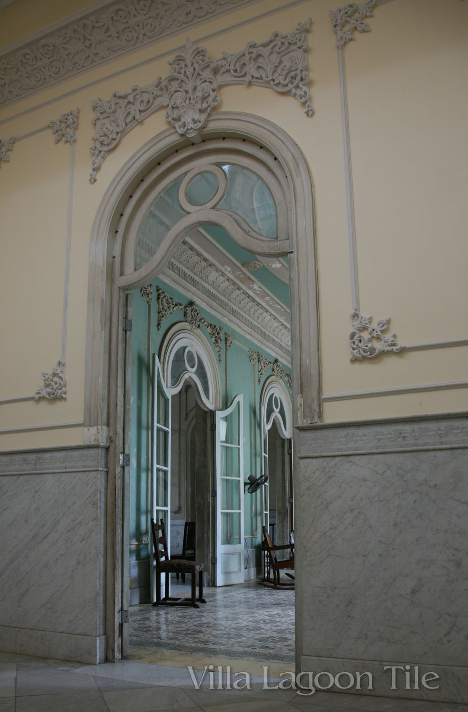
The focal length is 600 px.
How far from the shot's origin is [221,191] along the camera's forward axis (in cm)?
459

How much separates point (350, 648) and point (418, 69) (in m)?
3.56

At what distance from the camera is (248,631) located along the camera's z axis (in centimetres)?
507

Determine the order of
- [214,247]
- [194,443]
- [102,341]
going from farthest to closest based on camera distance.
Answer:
[194,443]
[214,247]
[102,341]

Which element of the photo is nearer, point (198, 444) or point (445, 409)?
point (445, 409)

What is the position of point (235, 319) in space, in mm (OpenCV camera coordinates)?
(27, -611, 9938)

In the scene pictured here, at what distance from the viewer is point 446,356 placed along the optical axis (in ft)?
11.3

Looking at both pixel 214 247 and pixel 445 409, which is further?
pixel 214 247

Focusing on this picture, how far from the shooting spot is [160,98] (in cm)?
483

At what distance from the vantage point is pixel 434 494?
329 cm

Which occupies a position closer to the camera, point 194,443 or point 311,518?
point 311,518

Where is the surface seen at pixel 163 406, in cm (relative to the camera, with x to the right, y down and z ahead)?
(-87, 61, 734)

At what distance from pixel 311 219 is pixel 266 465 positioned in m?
7.40

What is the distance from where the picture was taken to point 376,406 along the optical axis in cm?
357

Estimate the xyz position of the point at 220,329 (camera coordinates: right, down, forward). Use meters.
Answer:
(-0.21, -0.41, 9.34)

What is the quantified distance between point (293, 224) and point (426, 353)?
1296 millimetres

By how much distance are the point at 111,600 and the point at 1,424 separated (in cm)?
172

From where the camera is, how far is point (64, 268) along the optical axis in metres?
4.94

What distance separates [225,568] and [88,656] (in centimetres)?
473

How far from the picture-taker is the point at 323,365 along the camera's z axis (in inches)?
150

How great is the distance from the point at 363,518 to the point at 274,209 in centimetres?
224

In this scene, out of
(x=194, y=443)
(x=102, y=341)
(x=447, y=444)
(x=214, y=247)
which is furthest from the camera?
(x=194, y=443)

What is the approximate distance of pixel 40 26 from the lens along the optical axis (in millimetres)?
5336
